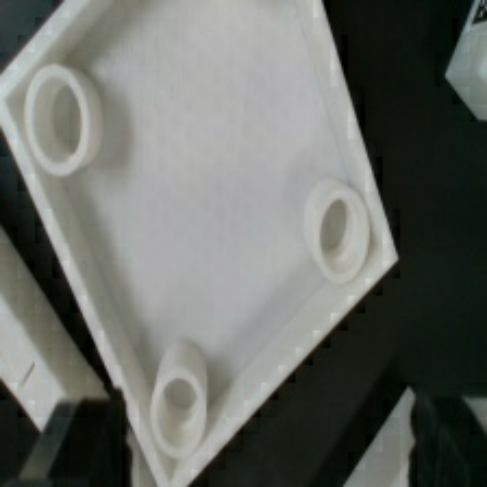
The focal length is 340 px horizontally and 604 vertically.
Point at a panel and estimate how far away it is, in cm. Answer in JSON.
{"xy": [207, 218], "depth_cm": 21.9}
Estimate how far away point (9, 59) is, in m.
0.201
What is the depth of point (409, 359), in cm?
24.5
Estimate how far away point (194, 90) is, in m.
0.210
